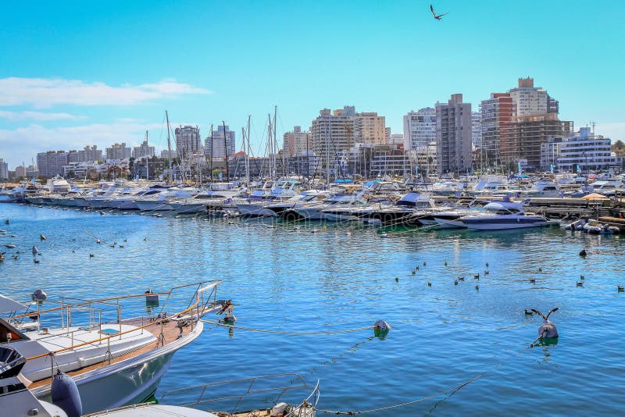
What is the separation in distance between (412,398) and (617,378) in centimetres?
736

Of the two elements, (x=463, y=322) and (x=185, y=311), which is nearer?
(x=185, y=311)

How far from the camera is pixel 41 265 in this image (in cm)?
4828

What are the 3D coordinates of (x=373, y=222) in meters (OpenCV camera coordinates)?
(7.59, 1.71, 76.31)

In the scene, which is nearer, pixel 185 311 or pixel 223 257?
pixel 185 311

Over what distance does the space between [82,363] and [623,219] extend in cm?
6155

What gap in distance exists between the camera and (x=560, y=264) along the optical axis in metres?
44.4

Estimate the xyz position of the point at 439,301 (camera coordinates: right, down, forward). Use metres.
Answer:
(6.77, 4.94, 32.47)

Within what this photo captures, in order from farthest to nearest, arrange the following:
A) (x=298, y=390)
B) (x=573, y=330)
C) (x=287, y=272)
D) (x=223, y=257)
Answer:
(x=223, y=257) → (x=287, y=272) → (x=573, y=330) → (x=298, y=390)

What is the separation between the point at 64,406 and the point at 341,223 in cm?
6560

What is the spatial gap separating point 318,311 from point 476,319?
7650 millimetres

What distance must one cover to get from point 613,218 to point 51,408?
66.3 meters

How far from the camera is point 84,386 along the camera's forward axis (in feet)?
52.3

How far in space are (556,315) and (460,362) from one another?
9140mm

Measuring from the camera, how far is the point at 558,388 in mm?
19938

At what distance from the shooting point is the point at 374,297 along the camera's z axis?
33.9 meters

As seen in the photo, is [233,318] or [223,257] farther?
[223,257]

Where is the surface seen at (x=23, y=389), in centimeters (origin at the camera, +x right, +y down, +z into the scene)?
(-577, 360, 1213)

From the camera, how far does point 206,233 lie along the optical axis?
2808 inches

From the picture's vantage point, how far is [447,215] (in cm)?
7056

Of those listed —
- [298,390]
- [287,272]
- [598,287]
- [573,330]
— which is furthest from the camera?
[287,272]

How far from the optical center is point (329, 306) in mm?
31562

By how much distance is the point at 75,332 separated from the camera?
18547 mm
